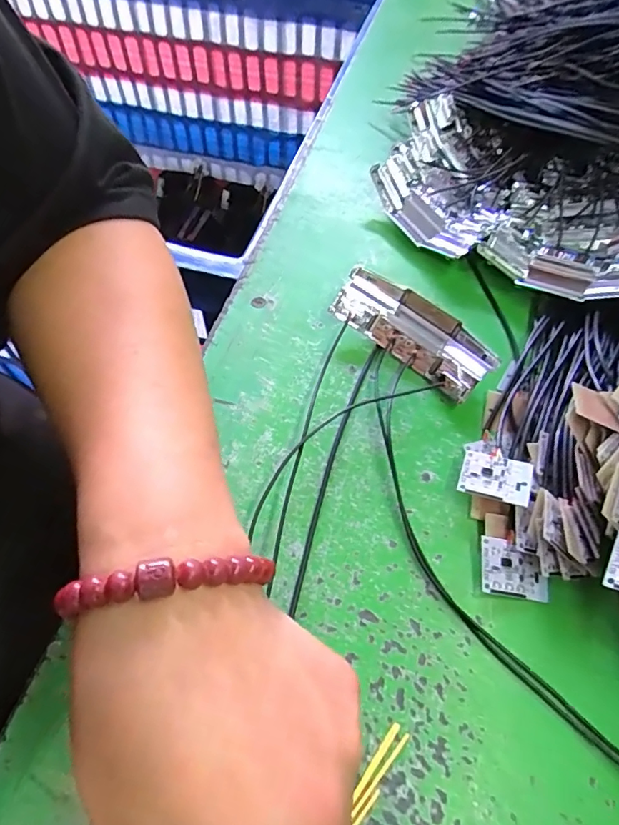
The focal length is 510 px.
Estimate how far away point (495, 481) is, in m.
0.248
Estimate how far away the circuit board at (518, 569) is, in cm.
23.4
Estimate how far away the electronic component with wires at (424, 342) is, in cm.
30.1
